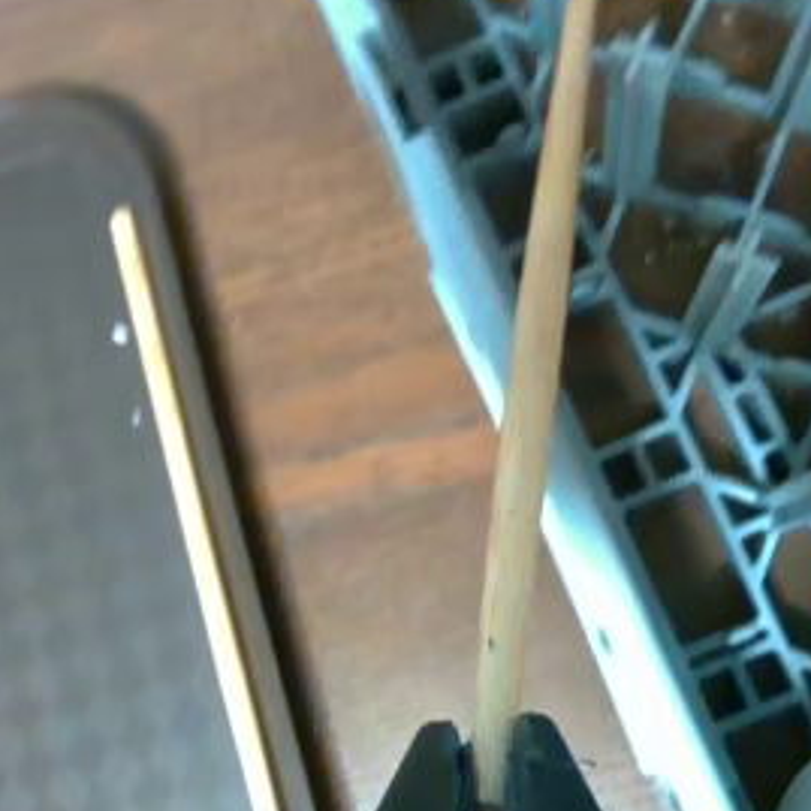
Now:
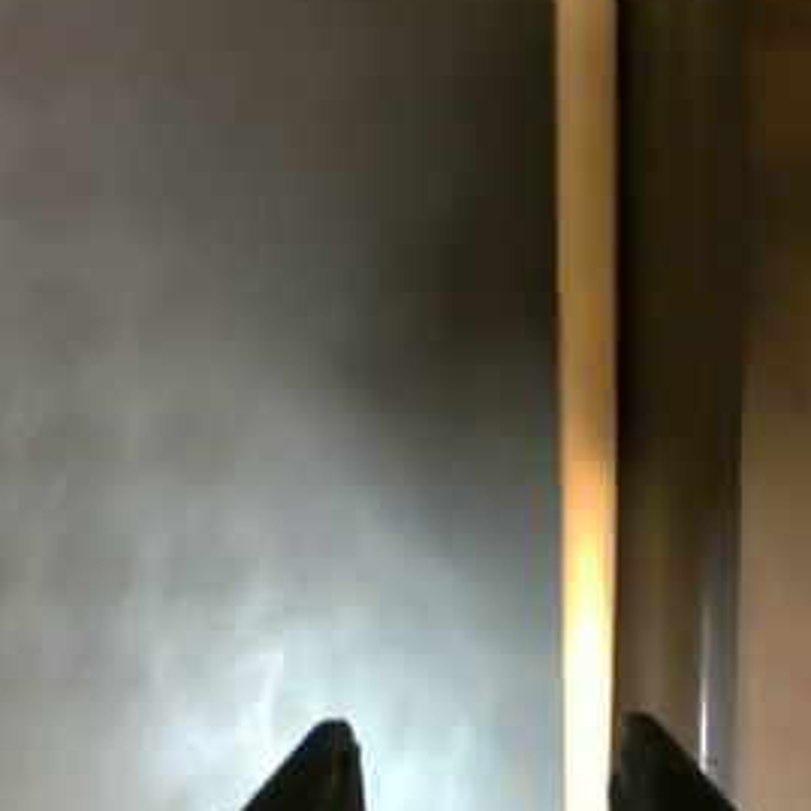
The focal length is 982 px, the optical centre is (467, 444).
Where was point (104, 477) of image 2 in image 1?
[37, 719]
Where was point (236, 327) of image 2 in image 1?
[82, 637]
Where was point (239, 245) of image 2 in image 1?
[78, 603]
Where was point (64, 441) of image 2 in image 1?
[19, 707]
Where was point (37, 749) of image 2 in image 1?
out of view
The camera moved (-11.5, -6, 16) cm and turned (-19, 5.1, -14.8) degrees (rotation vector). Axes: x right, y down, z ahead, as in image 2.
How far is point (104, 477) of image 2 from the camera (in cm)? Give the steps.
In image 1: (37, 719)
Lens distortion: small
Without the rotation = (37, 719) rotated by (19, -5.1, 14.8) degrees = (-78, 262)
Parallax in y = 262 - 477 = -215 px
Pixels from centre = 262 - 444 = -182 px
Depth = (focal length * move down - pixels from centre * move ahead) / parallax = (982 * (-6) - (-182) * 16) / (-215) = (-5892 - (-2912)) / (-215) = -2980 / (-215) = 13.9 cm
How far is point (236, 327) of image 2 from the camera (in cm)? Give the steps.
In image 1: (82, 637)
Lens distortion: small
Without the rotation = (82, 637) rotated by (19, -5.1, 14.8) degrees = (-21, 191)
Parallax in x = -21 - 236 = -257 px
Pixels from centre = -21 - 467 = -488 px
Depth = (focal length * move right - pixels from centre * move ahead) / parallax = (982 * (-11.5) - (-488) * 16) / (-257) = (-11293 - (-7808)) / (-257) = -3485 / (-257) = 13.6 cm
